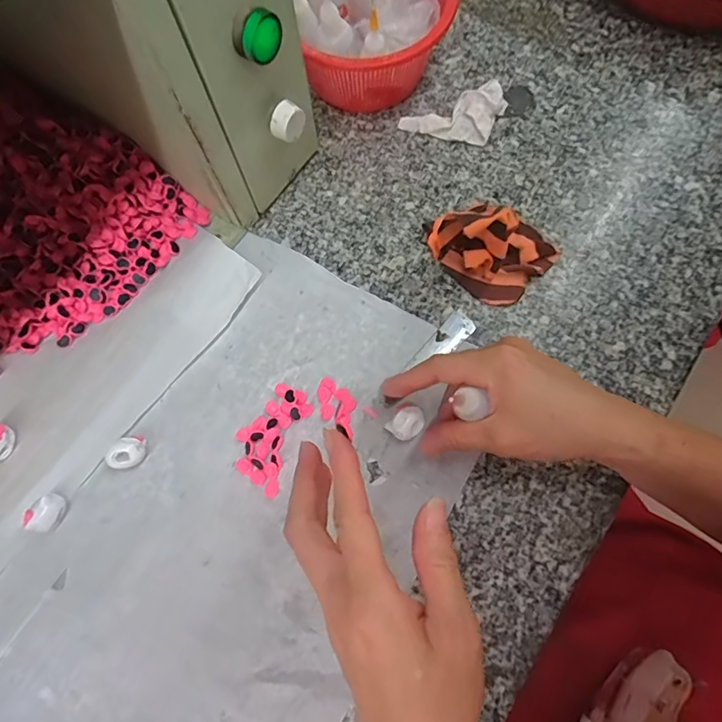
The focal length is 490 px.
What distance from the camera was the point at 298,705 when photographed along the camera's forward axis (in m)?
0.30

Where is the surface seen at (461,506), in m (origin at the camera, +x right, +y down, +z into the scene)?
(0.070, 0.102, 0.338)

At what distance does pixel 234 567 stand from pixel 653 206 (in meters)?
0.43

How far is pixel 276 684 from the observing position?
30.5 cm

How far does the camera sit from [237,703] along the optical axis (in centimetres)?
30.3

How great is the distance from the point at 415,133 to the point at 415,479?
0.988ft

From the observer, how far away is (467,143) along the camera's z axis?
0.43 metres

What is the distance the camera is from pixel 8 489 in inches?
13.46

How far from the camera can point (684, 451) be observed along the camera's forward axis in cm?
27.5

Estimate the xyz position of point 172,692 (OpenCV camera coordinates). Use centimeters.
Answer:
(-11.9, 21.0, 30.8)

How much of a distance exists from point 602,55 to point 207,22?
1.240ft

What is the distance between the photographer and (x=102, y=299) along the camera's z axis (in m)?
0.37

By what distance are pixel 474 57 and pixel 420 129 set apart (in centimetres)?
10.4

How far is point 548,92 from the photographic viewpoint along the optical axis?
44.4 centimetres

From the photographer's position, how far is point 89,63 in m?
0.37

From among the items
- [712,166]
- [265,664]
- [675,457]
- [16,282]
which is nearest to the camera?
[675,457]

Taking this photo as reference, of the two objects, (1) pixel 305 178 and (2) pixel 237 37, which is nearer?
(2) pixel 237 37

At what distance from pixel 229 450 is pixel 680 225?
1.318 feet

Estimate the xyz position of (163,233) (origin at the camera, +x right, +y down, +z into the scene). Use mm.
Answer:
(-157, -101, 384)

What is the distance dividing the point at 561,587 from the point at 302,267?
0.30 m

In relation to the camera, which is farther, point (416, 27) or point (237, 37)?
point (416, 27)

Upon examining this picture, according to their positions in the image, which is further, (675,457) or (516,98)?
(516,98)

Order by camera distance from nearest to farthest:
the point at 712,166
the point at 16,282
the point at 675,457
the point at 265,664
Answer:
the point at 675,457, the point at 265,664, the point at 16,282, the point at 712,166
